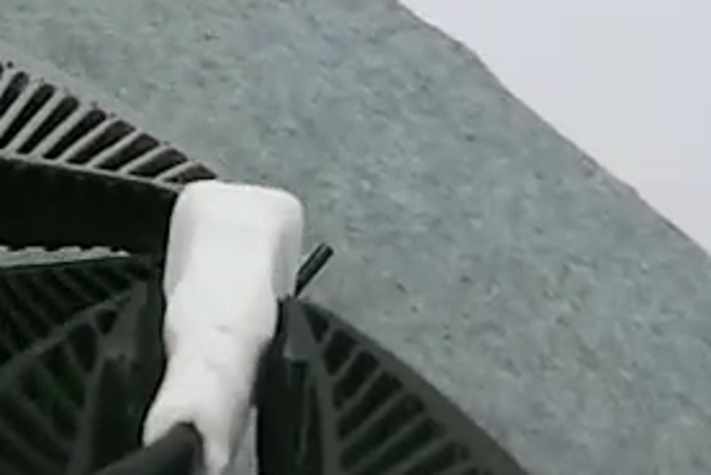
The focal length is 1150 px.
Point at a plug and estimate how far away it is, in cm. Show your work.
Pixel: (219, 317)
Endpoints: (165, 323), (272, 339)
Size in pixels = √((272 - 165)² + (339 - 323)²) = 108 px
Physical size ≈ 1.1 cm
Distance = focal length · physical size / size in pixels = 1150 · 1.1 / 108 = 11.7 cm
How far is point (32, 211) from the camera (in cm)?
15.0
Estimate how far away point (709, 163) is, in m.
0.515
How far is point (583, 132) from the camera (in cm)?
55.6
